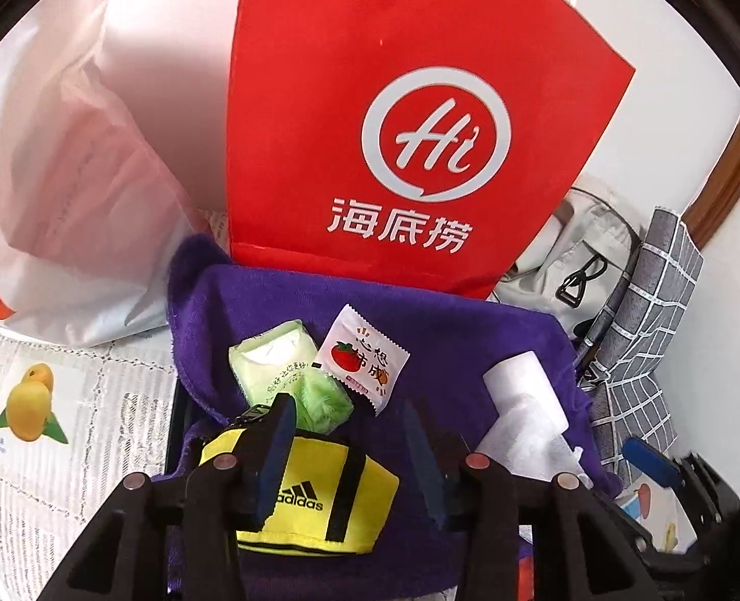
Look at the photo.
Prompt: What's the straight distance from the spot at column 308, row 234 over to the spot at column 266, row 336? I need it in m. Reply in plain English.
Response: My estimate is 0.072 m.

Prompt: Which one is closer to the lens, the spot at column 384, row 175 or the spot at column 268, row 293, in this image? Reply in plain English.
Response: Going with the spot at column 384, row 175.

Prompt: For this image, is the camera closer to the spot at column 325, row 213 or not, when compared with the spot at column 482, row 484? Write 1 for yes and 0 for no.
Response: 0

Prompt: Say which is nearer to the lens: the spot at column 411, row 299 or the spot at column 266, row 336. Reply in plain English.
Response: It's the spot at column 266, row 336.

